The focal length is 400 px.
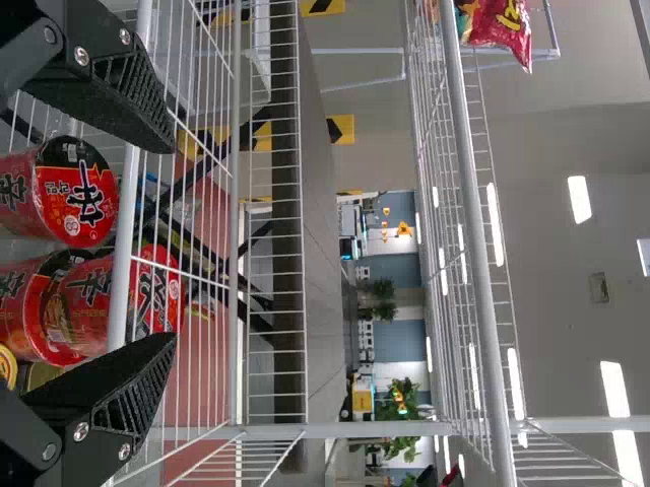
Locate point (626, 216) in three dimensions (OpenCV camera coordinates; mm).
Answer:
(1729, -143, 2310)

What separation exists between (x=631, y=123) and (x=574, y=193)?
2.527ft

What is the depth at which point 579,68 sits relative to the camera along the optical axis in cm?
162.3

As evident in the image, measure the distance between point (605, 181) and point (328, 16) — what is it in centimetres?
185.3

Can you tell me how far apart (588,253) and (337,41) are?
6.192 ft

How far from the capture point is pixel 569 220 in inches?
95.33

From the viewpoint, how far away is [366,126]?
171.1 centimetres

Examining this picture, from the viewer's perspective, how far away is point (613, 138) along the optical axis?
183.4 centimetres

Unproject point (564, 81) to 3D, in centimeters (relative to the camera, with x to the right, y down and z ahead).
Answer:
(95.9, -65.4, 162.0)

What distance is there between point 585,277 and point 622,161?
27.48 inches

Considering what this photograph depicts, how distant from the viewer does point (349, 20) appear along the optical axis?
182.3 centimetres

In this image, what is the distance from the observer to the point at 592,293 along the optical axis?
235.1cm

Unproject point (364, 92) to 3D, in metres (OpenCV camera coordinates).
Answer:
(0.149, -0.642, 1.723)

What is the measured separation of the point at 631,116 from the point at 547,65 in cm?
40.9

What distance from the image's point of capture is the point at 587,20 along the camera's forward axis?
5.483 ft

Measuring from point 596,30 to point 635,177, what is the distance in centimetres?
105.1

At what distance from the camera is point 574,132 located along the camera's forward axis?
1.78 metres

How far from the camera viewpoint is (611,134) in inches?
70.54
